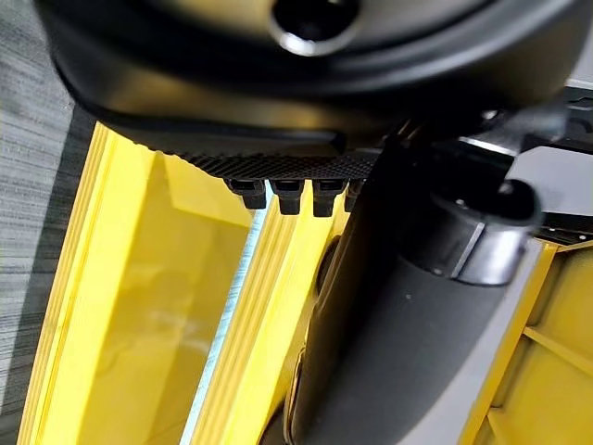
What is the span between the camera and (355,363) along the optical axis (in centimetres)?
5.6

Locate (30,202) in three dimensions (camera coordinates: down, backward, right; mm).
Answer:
(-67, -581, -587)

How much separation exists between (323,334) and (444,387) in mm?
26

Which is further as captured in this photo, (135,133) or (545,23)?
(135,133)

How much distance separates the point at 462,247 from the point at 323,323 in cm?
3.5

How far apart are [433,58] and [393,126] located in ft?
0.04

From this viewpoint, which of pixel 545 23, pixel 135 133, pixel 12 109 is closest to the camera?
pixel 545 23

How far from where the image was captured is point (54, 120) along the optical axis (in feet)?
1.88

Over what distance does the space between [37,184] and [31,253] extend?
0.506ft

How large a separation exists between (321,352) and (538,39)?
66 mm

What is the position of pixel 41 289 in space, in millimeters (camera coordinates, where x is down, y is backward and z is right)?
(129, -651, -629)

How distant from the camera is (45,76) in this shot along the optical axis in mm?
536

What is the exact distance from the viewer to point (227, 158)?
71 mm

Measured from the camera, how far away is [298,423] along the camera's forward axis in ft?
0.26

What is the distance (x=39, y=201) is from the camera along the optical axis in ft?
1.95

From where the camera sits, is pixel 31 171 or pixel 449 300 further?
pixel 31 171

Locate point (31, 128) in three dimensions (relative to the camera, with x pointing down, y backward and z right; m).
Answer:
(-0.210, -0.544, -0.549)

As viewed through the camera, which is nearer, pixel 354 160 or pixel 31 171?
pixel 354 160

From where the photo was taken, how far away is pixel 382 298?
0.05 meters

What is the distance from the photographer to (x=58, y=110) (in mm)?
573

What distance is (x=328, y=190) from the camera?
0.463ft

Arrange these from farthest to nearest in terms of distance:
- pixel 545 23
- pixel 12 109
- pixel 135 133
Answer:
1. pixel 12 109
2. pixel 135 133
3. pixel 545 23
